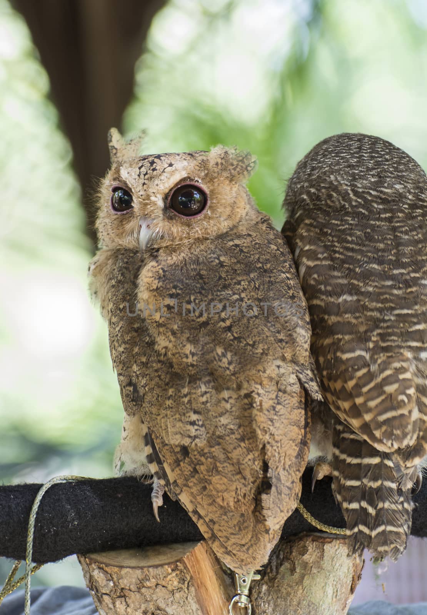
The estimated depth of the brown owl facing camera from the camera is 15in.
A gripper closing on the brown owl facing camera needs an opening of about 4in.
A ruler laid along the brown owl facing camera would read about 8in.
